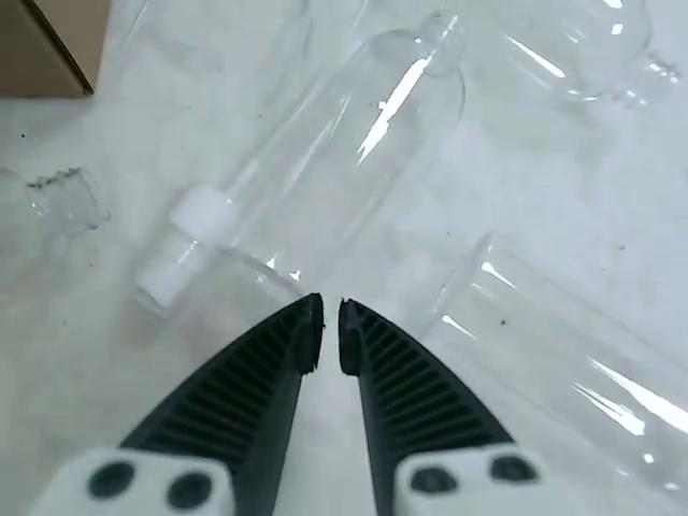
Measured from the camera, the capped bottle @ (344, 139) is 18.5 centimetres away.
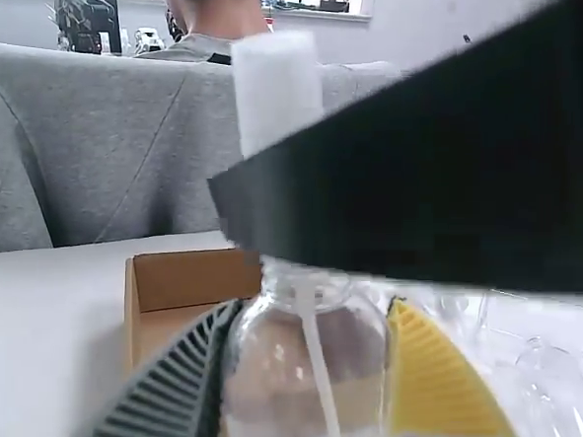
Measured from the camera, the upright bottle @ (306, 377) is 10.0 centimetres away.
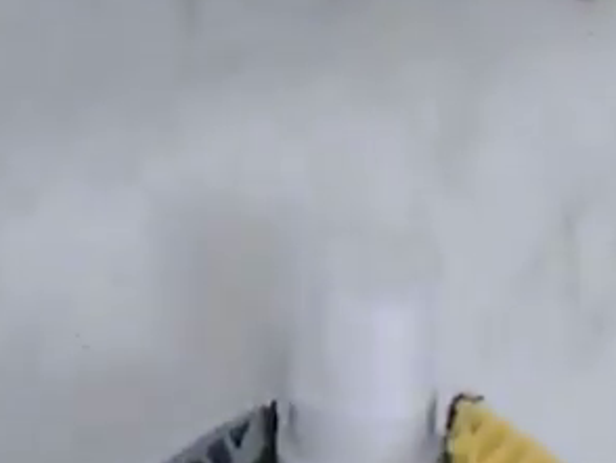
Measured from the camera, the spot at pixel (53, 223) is 17.6 centimetres away.
